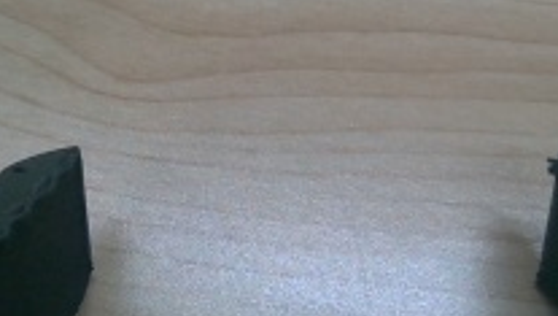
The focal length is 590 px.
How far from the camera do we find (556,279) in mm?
96

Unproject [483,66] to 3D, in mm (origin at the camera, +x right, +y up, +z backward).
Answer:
(44, 20, -126)

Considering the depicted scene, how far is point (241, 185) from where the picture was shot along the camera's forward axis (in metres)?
0.112

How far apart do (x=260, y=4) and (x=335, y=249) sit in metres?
0.059

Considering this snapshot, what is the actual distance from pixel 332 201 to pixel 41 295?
0.182 ft

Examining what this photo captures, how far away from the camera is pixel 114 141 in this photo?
0.116m

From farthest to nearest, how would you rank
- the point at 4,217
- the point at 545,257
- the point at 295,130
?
1. the point at 295,130
2. the point at 545,257
3. the point at 4,217

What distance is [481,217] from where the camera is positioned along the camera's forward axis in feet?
0.362

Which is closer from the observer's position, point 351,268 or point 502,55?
point 351,268

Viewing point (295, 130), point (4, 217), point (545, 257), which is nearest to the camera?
point (4, 217)

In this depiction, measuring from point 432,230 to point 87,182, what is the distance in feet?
0.216

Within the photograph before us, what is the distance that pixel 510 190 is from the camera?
4.46 inches

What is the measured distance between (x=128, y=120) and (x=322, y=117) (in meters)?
0.039

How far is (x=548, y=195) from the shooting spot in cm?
11.3

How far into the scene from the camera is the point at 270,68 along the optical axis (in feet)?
0.408

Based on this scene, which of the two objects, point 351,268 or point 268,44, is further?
point 268,44

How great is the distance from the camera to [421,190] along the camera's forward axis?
113 millimetres

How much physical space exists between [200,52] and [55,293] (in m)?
0.064

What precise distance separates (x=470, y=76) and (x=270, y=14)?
45mm

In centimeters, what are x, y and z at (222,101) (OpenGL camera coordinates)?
(-1.2, 1.2, -12.1)

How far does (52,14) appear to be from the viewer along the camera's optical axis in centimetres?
13.0

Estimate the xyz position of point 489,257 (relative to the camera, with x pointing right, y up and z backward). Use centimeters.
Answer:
(3.8, -1.8, -10.7)

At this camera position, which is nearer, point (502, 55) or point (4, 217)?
point (4, 217)
